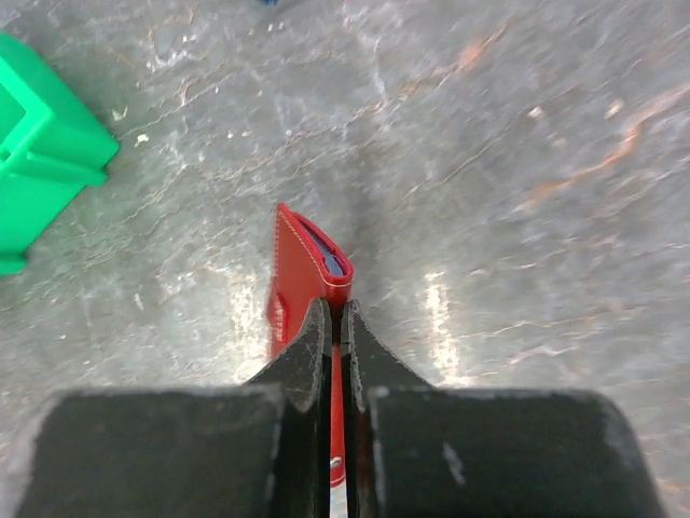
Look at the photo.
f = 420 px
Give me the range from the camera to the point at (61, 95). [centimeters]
About 26.8 cm.

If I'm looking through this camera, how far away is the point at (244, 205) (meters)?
Estimated at 0.291 m.

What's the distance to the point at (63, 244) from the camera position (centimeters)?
Maybe 30.5 cm.

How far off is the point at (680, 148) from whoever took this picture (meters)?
Somewhere near 0.262 m.

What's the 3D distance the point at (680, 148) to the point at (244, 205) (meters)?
Looks like 0.283 m.

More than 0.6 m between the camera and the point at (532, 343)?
no

